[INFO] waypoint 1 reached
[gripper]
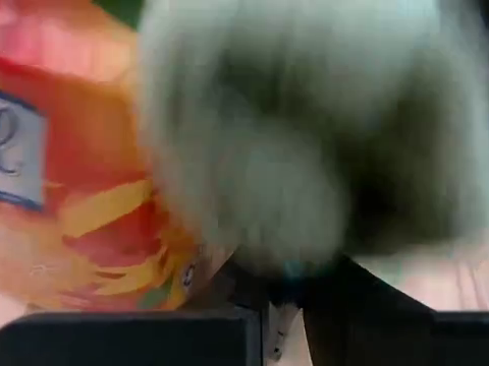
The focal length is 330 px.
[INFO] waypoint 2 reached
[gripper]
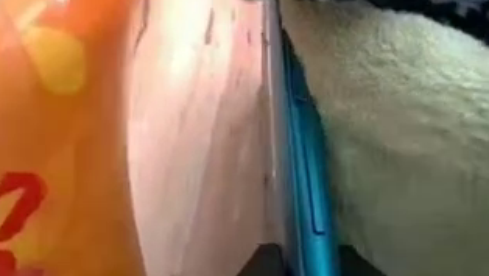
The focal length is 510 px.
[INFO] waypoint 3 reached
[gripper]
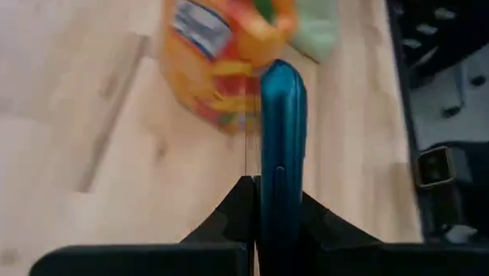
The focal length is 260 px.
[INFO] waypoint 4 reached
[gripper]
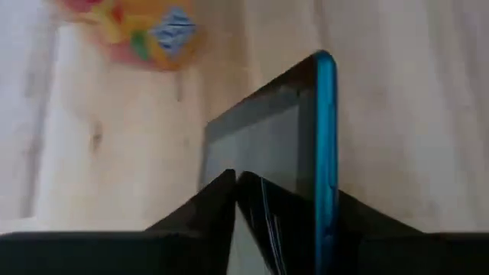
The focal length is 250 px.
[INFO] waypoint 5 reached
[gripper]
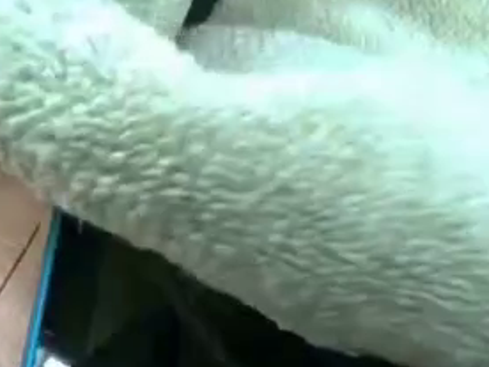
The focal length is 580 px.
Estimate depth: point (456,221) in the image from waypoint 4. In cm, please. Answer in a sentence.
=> Relative to the camera, point (456,221) in the image from waypoint 4 sits at a depth of 13.0 cm.
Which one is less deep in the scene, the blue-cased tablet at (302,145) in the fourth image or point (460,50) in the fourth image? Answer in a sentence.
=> Comparing how far the blue-cased tablet at (302,145) in the fourth image and point (460,50) in the fourth image are from the camera, the nearer is the blue-cased tablet at (302,145) in the fourth image.
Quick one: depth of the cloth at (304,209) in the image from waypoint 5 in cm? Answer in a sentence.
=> The cloth at (304,209) in the image from waypoint 5 appears at a camera distance of 6.8 cm.
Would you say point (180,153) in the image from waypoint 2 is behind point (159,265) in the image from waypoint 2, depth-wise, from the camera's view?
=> Yes.
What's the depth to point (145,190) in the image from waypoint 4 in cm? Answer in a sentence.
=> Point (145,190) in the image from waypoint 4 has a depth from the camera of 17.0 cm.
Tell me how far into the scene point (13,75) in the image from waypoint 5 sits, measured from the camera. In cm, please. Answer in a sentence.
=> From the lens, point (13,75) in the image from waypoint 5 is about 7.5 cm away.
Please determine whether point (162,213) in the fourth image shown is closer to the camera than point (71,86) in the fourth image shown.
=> Yes.
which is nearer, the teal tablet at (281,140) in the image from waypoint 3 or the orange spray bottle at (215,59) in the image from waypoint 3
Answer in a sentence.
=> Looking at the teal tablet at (281,140) in the image from waypoint 3 and the orange spray bottle at (215,59) in the image from waypoint 3, the camera sits closer to the teal tablet.
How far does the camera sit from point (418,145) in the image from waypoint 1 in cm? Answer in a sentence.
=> The z-distance from the camera to point (418,145) in the image from waypoint 1 is 7.1 cm.
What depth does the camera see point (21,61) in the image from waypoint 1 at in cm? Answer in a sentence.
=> In camera coordinates, point (21,61) in the image from waypoint 1 has a depth of 7.2 cm.
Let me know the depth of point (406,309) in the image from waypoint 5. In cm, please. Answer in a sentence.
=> Point (406,309) in the image from waypoint 5 sits 6.6 cm from the camera.
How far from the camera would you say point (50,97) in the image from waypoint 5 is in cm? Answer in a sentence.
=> Along the camera's viewing axis, point (50,97) in the image from waypoint 5 is 7.4 cm out.
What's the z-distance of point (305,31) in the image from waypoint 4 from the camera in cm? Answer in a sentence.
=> Point (305,31) in the image from waypoint 4 lies at roughly 17.6 cm from the camera.
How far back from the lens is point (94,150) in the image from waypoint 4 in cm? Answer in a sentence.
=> The distance between the camera and point (94,150) in the image from waypoint 4 comes out to 18.6 cm.
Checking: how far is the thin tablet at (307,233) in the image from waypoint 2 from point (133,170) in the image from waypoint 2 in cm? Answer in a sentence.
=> As the crow flies, the thin tablet at (307,233) in the image from waypoint 2 to point (133,170) in the image from waypoint 2 is 14.8 cm.
